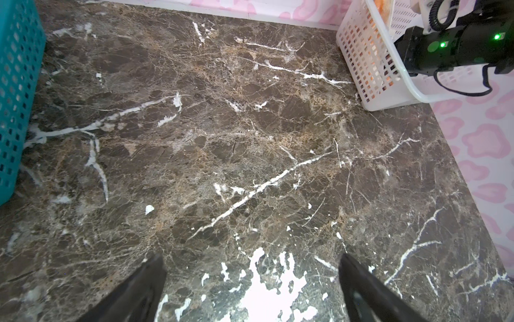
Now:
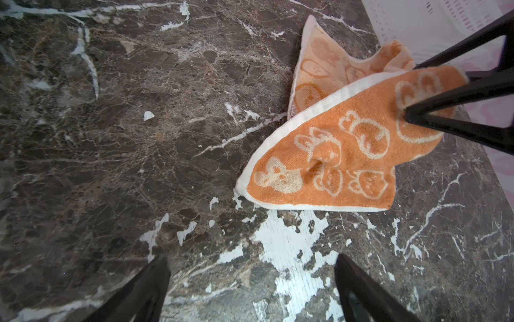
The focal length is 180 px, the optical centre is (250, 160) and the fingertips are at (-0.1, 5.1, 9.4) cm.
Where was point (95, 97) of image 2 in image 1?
[105, 201]
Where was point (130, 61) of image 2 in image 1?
[133, 162]
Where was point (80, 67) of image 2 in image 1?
[93, 176]
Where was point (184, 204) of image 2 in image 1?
[180, 284]
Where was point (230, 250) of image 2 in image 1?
[219, 319]
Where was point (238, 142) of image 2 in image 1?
[225, 219]
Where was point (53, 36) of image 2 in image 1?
[70, 153]
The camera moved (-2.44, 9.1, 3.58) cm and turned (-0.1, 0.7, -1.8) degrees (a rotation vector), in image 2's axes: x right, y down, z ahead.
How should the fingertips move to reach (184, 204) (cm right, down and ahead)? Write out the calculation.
Match in image 1: (180, 284)
Lens distortion: small, but non-square pixels can throw off triangulation
Depth by eye: about 16.9 cm
Right of the camera: about -6.1 cm
Down from the camera: about 3.8 cm
Offset = (right, down, depth) - fingertips = (-6.1, 3.8, 16.9) - (-0.1, 5.1, 9.4) = (-6.0, -1.3, 7.5) cm
Is that point where the fingertips would close? no
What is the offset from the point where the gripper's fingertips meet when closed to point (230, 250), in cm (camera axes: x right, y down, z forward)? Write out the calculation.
Match in image 1: (219, 319)
Lens distortion: small, but non-square pixels can throw off triangulation
Depth by eye: about 17.4 cm
Right of the camera: about -1.9 cm
Down from the camera: about 8.1 cm
Offset = (right, down, depth) - fingertips = (-1.9, 8.1, 17.4) - (-0.1, 5.1, 9.4) = (-1.8, 3.0, 8.0) cm
Is that point where the fingertips would close? no
